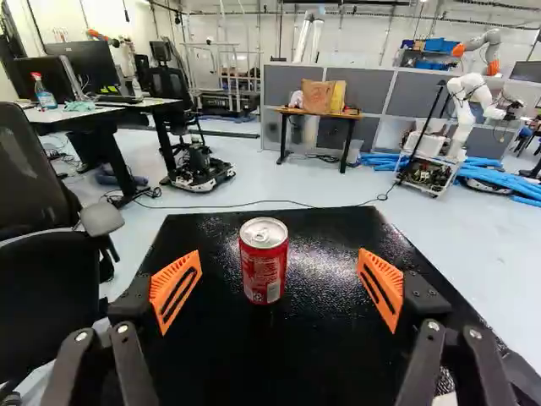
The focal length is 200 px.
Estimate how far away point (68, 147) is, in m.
3.011
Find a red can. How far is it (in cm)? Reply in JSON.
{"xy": [265, 274], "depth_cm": 22.8}
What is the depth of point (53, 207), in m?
0.655
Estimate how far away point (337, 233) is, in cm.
39.1
